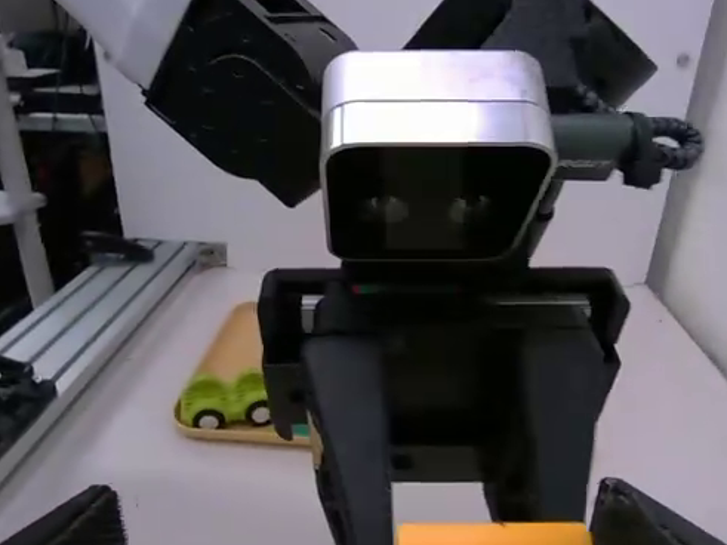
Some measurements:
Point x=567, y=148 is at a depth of 119 mm.
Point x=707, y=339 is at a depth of 725 mm.
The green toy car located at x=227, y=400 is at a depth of 528 mm.
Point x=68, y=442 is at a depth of 514 mm.
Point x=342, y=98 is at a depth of 104 mm.
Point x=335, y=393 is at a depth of 133 mm.
